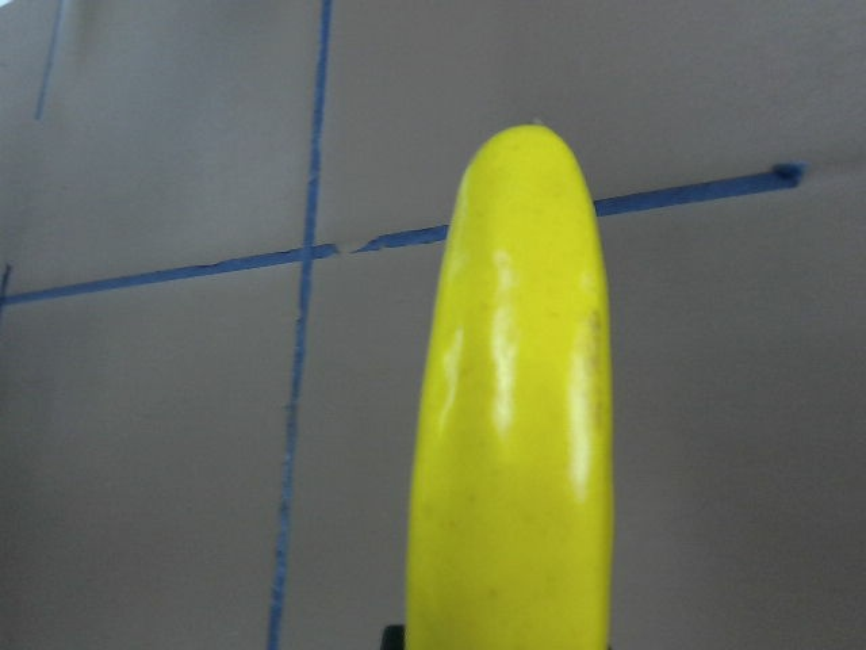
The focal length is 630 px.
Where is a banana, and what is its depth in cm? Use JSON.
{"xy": [512, 481], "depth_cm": 11.4}
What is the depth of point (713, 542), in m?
0.29
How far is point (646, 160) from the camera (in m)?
0.34
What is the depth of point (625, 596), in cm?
30.1
